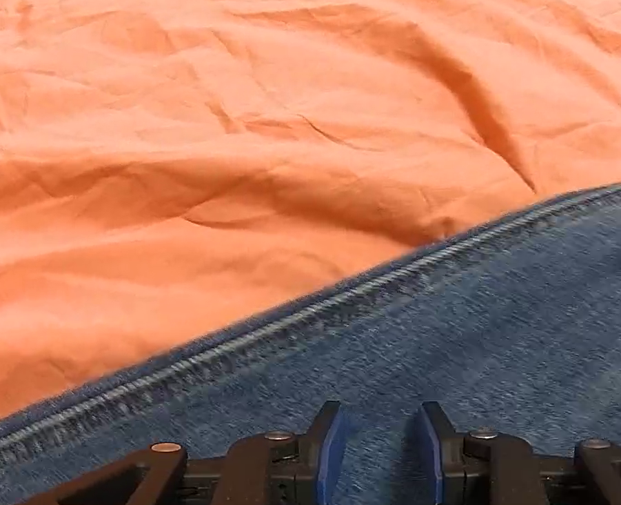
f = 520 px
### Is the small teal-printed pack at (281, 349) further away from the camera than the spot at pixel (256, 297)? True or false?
Can't see any small teal-printed pack

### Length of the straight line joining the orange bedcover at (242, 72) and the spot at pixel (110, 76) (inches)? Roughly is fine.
3 inches

